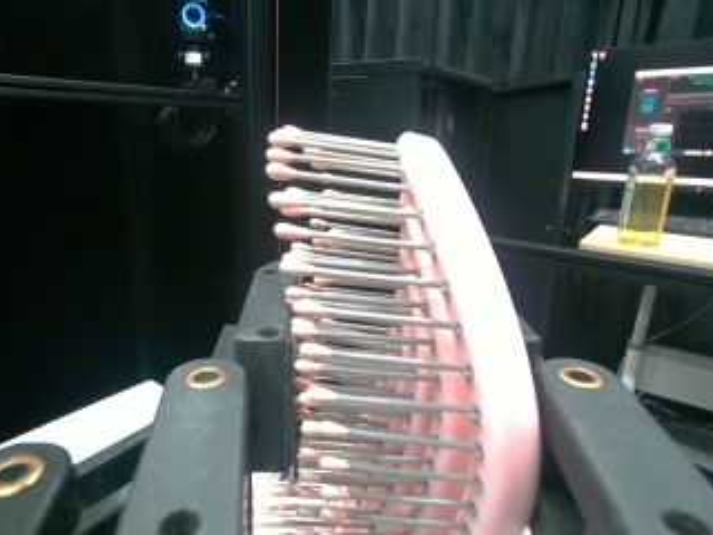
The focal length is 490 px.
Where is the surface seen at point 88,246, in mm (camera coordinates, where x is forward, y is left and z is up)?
(1091, 633, 50)

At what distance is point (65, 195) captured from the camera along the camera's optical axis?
3.370 feet

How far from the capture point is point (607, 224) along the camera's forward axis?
1261 mm

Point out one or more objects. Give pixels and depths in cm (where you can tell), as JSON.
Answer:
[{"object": "pink hairbrush", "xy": [431, 335]}, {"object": "bottle", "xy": [651, 186], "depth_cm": 102.4}]

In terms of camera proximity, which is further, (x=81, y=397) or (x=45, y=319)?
(x=81, y=397)

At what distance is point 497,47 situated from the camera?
6.228 ft

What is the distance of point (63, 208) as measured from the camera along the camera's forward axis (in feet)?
3.37

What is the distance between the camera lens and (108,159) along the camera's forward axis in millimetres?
1089

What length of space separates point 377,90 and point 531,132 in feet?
1.70

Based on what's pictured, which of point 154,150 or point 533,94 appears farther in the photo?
point 533,94

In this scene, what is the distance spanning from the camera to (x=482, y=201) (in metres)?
1.84

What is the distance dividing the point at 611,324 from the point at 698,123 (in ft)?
2.31

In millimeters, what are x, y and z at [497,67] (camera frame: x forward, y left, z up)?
(1912, -543, 772)

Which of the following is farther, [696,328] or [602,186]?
[696,328]

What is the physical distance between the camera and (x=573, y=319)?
5.669ft

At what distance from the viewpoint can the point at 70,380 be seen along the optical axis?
111.9 cm

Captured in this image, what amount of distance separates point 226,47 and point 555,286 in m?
1.19

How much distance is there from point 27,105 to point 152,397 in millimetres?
767
